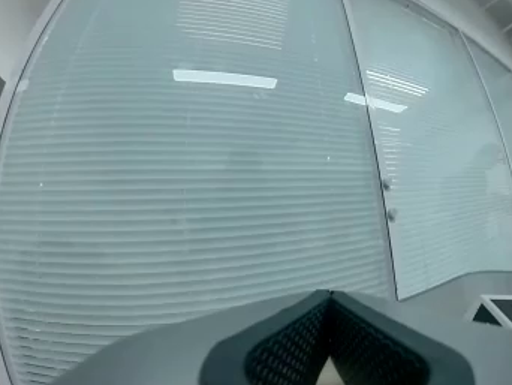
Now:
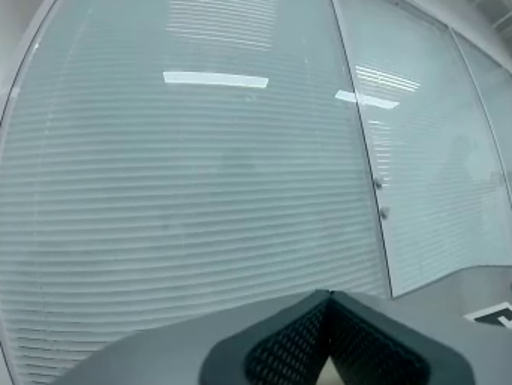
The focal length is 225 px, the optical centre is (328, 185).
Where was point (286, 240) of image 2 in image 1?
[292, 240]
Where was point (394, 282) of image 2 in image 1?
[400, 285]
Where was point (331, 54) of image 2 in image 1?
[341, 55]
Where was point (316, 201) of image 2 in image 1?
[323, 201]
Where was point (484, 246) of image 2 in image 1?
[491, 252]
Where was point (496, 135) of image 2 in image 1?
[505, 140]
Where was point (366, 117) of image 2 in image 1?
[375, 119]
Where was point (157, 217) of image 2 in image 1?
[163, 213]
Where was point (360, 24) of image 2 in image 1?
[370, 26]
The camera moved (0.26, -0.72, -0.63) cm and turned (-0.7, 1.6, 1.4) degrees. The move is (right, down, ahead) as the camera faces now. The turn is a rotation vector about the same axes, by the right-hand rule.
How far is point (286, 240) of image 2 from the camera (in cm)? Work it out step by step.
Match in image 1: (292, 240)
Lens distortion: small
Corrected for the turn = (292, 240) rotated by (0.7, -1.6, -1.4) degrees = (287, 238)
Parallax in y = 238 - 240 = -2 px, too small to triangulate
Depth ≈ 54.8 cm
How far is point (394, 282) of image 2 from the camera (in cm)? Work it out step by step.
Match in image 1: (400, 285)
Lens distortion: too large to triangulate
Depth ≈ 64.8 cm
